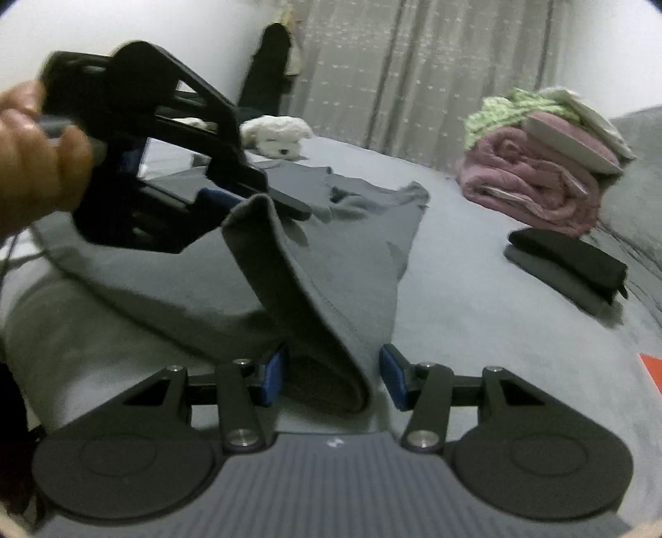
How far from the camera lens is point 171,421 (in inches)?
2.28

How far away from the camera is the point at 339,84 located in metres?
2.180

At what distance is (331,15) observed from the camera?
75.72 inches

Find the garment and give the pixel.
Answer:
(331, 269)

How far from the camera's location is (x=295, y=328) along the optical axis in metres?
0.114

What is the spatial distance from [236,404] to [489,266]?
1.309 ft

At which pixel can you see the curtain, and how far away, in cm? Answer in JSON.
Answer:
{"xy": [414, 75], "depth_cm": 197.7}

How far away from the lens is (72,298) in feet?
0.489

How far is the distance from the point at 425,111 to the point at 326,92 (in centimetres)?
82.9

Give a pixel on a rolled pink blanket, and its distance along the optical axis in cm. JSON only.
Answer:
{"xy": [534, 182], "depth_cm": 80.2}

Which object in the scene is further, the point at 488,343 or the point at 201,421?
the point at 488,343

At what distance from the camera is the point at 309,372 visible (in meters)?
0.131

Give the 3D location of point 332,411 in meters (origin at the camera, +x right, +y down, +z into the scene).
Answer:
(-0.001, 0.062, 0.128)

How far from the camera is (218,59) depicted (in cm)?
175.2

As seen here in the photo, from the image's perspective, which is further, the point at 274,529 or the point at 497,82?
the point at 497,82

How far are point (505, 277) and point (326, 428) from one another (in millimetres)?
340

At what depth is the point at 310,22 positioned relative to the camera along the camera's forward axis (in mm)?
1996

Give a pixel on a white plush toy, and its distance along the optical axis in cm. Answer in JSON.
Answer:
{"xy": [277, 135], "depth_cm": 67.9}

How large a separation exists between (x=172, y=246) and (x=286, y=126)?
25.23 inches

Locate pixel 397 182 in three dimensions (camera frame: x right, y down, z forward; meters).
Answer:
(0.169, -0.249, 0.787)

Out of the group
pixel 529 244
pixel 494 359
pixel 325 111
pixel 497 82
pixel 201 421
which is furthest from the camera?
pixel 325 111
